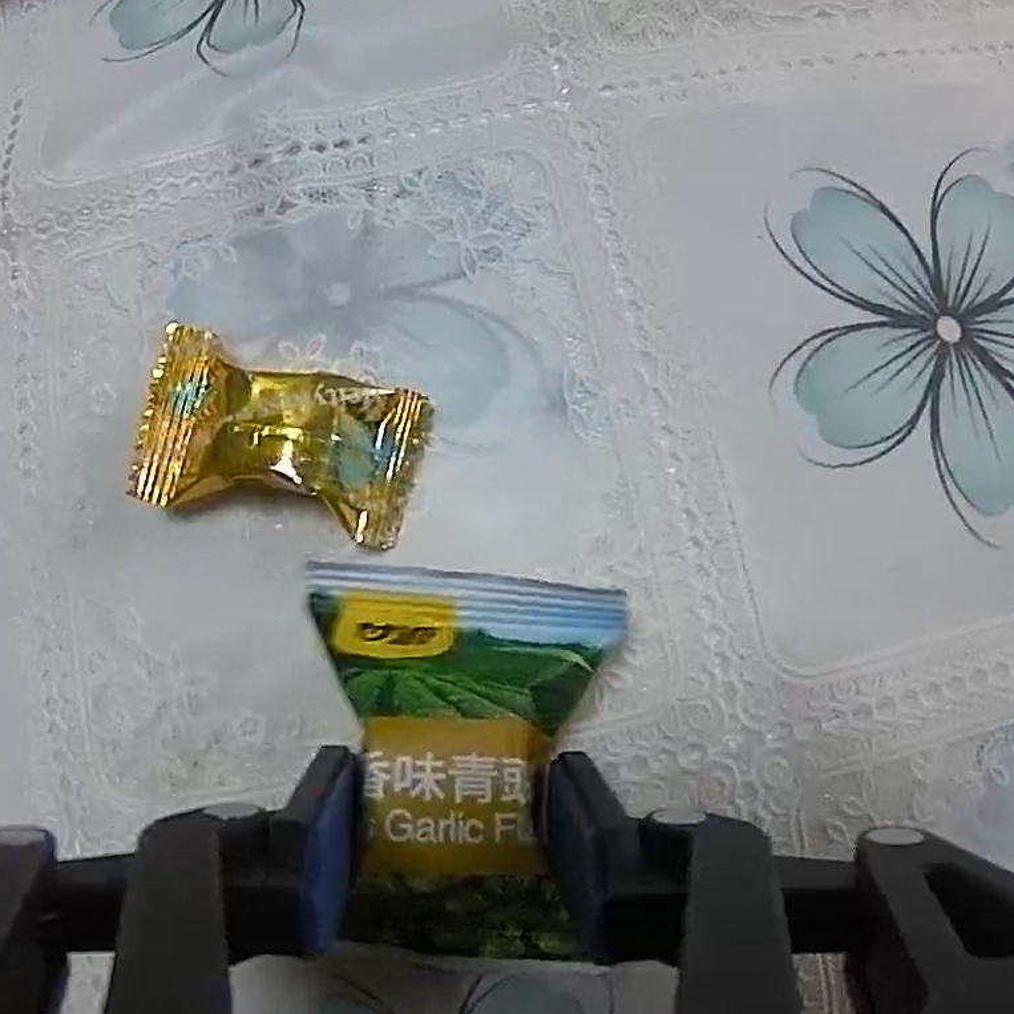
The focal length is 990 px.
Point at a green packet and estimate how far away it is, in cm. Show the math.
Pixel: (459, 669)
Endpoints: (428, 950), (469, 573)
Size in pixels = √((469 − 428)² + (950 − 573)²) = 379 px
Actual size ≈ 5.8 cm
Depth = focal length × actual size ÷ size in pixels = 990 × 5.8 ÷ 379 = 15.2 cm
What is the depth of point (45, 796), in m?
0.179
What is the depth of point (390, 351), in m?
0.189
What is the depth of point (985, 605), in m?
0.168
